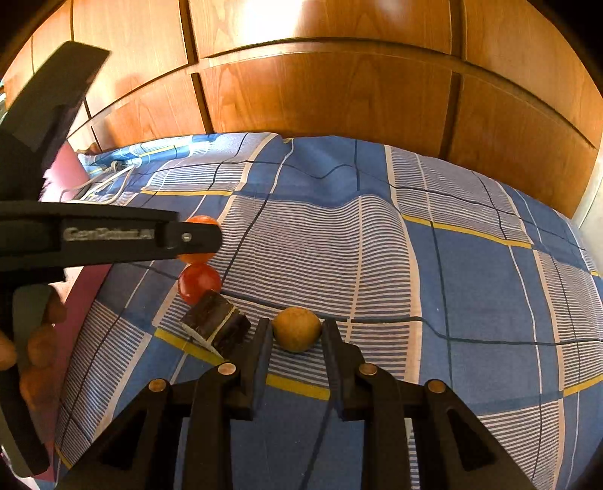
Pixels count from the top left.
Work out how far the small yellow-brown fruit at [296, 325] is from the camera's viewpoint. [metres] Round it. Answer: It's 0.12 m away.
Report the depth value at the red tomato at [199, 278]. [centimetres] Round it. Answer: The depth is 14 cm.
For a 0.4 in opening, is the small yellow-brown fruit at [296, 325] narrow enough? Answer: no
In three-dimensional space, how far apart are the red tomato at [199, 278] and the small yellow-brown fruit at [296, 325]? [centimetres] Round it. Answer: ~7 cm
